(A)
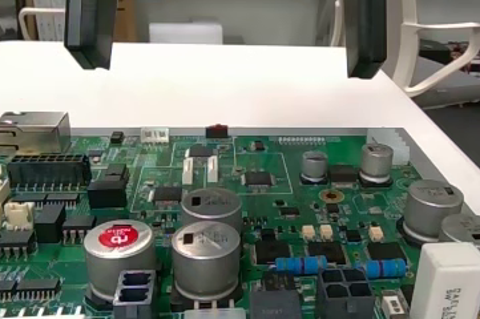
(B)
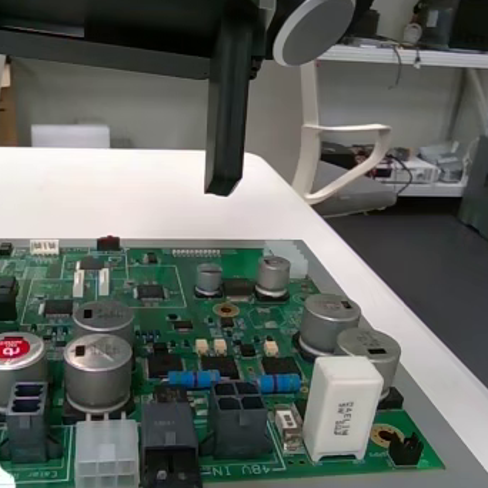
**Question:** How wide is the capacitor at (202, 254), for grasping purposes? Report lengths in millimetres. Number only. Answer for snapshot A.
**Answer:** 17

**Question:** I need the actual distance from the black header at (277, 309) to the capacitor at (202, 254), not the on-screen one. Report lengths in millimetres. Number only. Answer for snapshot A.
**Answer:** 25

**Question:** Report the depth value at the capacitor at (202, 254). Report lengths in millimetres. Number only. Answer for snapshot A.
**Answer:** 133

